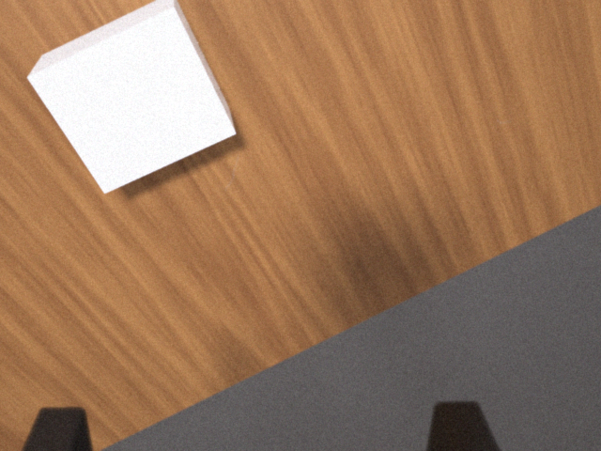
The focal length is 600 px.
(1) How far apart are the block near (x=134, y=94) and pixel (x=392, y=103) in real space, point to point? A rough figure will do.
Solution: ~12 cm.
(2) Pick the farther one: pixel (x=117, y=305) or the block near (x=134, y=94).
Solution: Pixel (x=117, y=305).
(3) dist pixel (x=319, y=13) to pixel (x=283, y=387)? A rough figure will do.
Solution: ~123 cm.
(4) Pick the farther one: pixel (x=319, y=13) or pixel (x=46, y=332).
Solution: Pixel (x=46, y=332).
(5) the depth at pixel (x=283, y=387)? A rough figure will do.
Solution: ~138 cm.
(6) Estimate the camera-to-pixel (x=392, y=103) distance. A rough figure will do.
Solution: ~27 cm.
